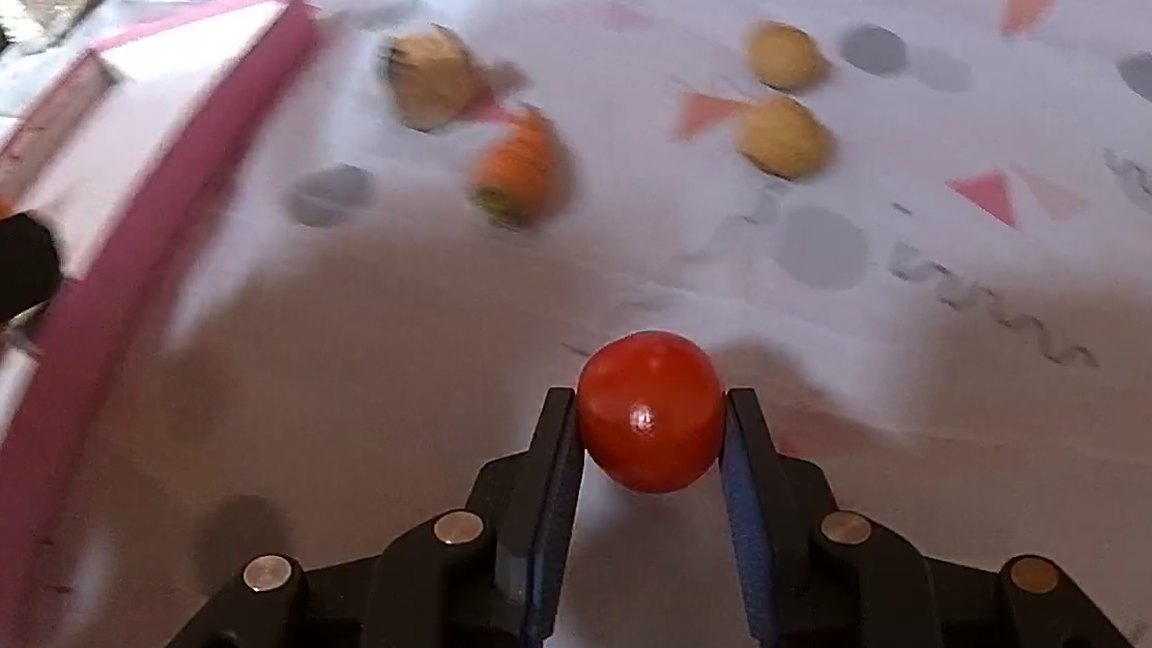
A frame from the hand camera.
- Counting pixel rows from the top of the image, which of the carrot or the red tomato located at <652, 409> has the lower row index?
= the carrot
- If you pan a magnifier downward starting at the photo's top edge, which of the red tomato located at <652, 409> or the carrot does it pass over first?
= the carrot
